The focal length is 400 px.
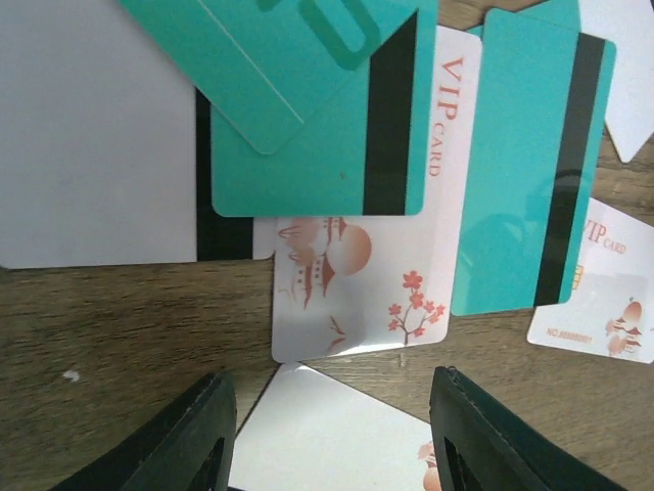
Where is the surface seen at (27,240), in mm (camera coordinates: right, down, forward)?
(-57, -2, 74)

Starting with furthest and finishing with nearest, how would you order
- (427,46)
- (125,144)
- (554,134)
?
(554,134) > (427,46) > (125,144)

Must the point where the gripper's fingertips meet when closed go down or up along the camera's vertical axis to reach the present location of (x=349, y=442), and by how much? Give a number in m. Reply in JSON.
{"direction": "down", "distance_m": 0.021}

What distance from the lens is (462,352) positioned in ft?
0.417

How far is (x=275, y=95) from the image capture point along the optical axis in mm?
86

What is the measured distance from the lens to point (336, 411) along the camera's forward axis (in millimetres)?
111

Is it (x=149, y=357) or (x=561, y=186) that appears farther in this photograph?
(x=561, y=186)

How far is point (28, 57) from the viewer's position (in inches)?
2.72

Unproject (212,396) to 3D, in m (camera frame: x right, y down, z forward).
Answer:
(-0.025, 0.030, 0.082)

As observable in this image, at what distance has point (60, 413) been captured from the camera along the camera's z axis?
0.273 feet

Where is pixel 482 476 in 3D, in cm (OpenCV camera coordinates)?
(2.7, 4.0, 7.0)

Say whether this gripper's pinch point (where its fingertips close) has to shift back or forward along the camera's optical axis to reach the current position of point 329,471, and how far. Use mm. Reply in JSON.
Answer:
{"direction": "forward", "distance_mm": 20}

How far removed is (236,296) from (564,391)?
5.33 inches

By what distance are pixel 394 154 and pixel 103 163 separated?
2.56 inches

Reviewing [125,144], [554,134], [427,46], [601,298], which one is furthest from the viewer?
[601,298]

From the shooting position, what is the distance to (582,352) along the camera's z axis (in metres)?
0.153

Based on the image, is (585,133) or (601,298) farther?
(601,298)

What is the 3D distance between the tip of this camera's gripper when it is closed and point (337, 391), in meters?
0.016

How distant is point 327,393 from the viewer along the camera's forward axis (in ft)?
0.357

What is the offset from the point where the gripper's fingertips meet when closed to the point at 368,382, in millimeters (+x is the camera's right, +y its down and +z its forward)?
(10, 3, 19)

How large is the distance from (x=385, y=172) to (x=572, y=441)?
0.475 feet

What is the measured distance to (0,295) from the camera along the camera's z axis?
0.075 meters

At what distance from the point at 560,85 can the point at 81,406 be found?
0.152 metres

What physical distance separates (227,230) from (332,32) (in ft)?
0.163

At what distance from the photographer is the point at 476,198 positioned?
0.115 m

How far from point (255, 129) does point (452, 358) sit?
9.0 centimetres

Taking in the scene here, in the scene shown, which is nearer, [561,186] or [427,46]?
[427,46]
